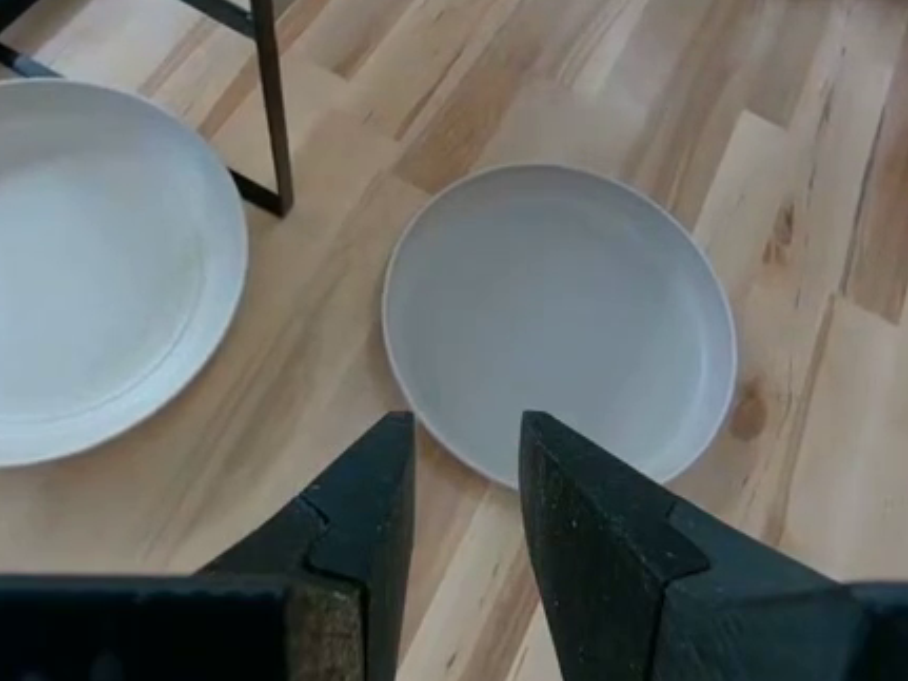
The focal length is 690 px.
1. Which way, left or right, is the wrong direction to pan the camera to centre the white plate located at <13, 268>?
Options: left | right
right
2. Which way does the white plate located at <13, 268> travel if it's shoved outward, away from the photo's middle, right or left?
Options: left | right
left
